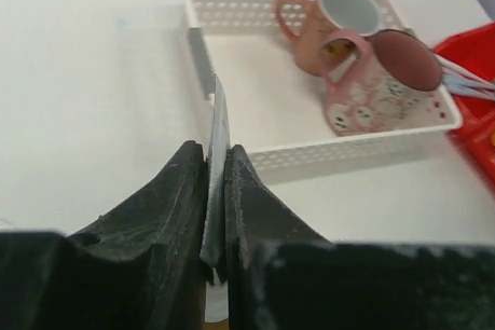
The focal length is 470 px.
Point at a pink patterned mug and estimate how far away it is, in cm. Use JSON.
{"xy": [389, 80], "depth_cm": 47.4}
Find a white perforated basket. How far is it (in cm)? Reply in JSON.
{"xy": [237, 44], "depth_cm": 59.2}
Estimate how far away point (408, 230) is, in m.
0.525
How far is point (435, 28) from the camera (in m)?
0.756
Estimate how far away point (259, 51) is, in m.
0.597
